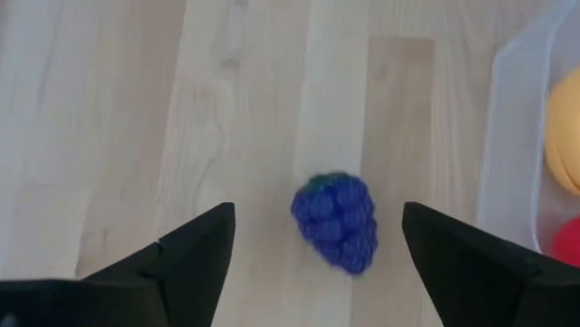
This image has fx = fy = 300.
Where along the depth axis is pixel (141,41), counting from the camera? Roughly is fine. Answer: About 23 cm
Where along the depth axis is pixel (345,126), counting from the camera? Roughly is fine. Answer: About 21 cm
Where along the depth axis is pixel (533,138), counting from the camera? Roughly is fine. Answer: About 21 cm
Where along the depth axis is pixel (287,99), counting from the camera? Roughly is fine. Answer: About 22 cm
